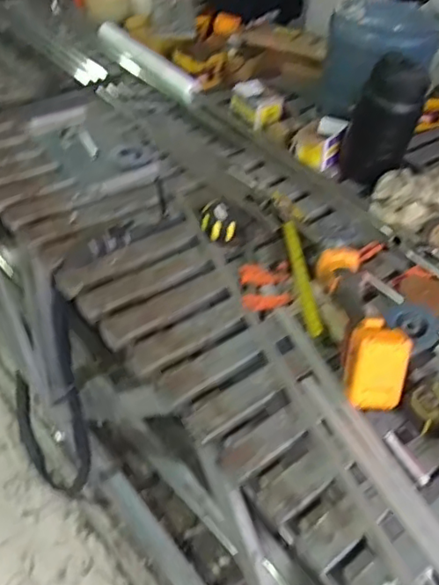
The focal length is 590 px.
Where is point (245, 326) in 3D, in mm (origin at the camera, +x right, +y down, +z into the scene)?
(45, 58, 1012)

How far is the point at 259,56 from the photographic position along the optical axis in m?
1.846

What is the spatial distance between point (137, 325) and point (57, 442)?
966mm

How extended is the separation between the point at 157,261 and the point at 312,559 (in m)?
0.591

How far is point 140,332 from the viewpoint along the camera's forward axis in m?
1.006

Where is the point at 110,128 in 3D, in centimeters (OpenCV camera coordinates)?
(-28.1, -42.2, 151.0)

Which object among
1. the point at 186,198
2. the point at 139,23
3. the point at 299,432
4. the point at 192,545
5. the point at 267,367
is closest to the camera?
the point at 299,432

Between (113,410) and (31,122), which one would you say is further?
(113,410)

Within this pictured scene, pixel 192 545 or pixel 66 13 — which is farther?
pixel 66 13

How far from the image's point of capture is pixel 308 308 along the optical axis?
3.296 ft

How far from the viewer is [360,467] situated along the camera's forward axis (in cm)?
84.5

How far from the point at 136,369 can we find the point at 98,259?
25.0 cm

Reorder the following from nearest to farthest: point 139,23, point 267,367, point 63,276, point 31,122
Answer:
point 267,367
point 63,276
point 31,122
point 139,23

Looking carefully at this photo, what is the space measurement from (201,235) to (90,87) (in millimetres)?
706

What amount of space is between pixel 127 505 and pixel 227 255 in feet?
2.397

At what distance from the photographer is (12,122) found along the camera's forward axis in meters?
1.459

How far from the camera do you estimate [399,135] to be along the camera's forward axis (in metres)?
1.500

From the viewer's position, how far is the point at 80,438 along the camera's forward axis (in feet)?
4.576

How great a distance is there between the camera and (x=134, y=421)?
166.2 cm

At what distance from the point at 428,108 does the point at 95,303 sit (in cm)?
91.3

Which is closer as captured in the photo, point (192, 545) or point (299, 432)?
point (299, 432)

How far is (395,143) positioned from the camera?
1543 millimetres

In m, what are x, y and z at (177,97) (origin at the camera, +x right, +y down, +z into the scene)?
(-0.114, -0.527, 1.581)
